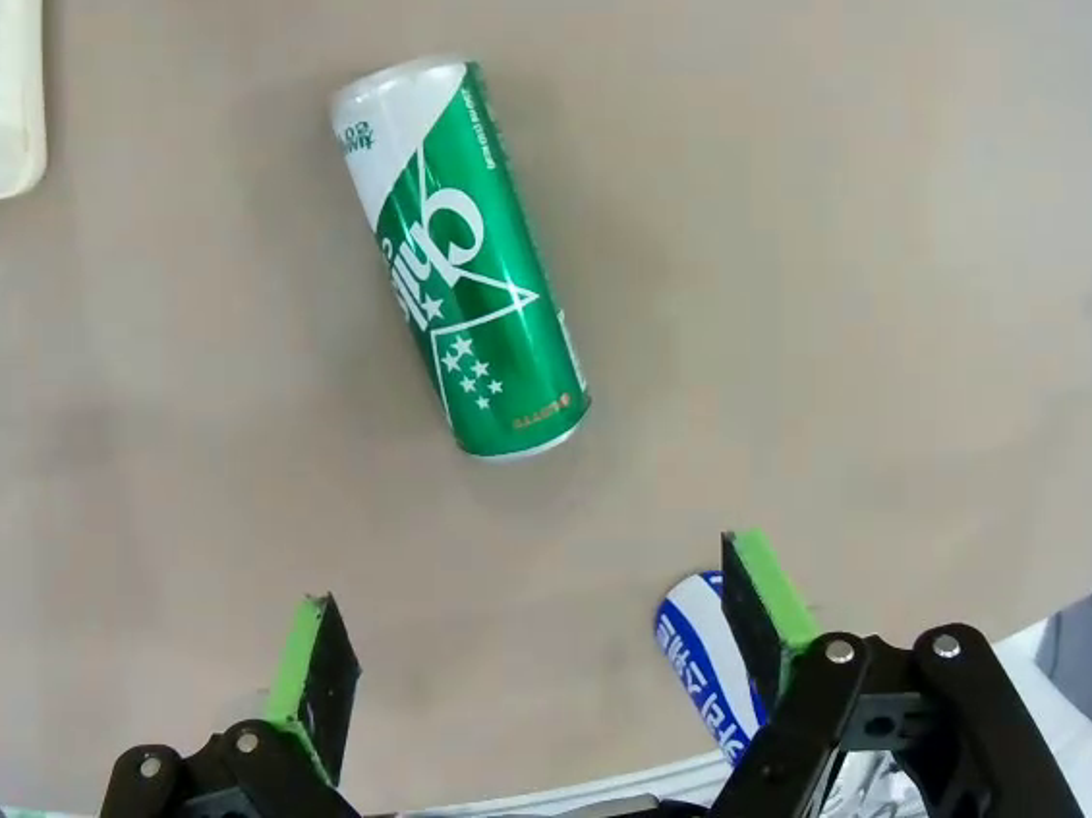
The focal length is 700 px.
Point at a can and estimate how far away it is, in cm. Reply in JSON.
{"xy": [414, 126], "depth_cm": 20.1}
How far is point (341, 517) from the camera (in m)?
0.274
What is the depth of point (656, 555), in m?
0.312
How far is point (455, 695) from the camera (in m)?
0.310
